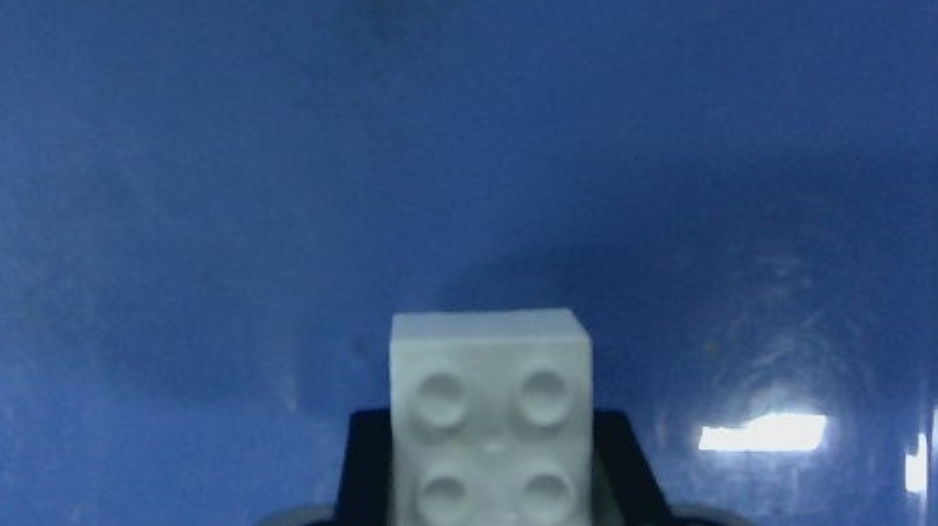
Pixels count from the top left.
**offset fingertips→the block at pixel 489,385, gripper frame, all three axes
Use centimeters. Roughly is fine.**
About 0 centimeters to the left, 2 centimeters up and 1 centimeter back.

